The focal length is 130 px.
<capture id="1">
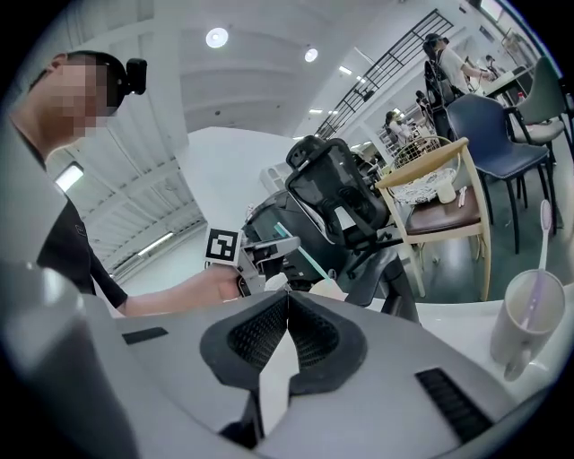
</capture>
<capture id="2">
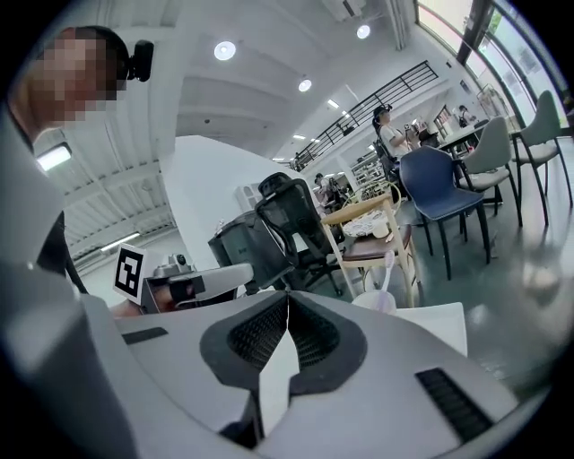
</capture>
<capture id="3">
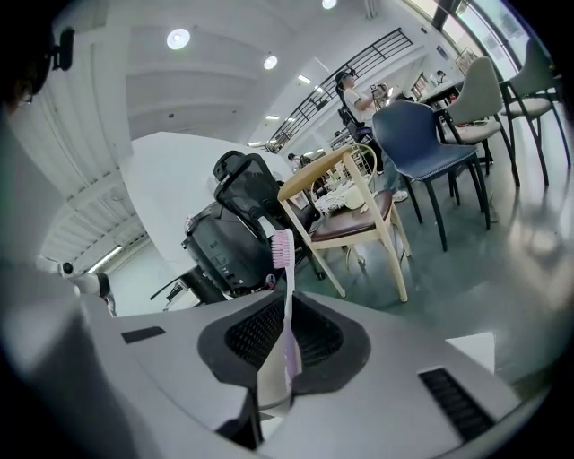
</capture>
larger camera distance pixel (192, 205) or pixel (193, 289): Pixel (192, 205)
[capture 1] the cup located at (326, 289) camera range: 0.320 metres
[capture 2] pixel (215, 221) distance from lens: 2.385 metres
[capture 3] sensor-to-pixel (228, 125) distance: 4.967 metres
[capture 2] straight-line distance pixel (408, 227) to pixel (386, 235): 0.149 metres
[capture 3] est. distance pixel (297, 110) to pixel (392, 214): 6.360 metres
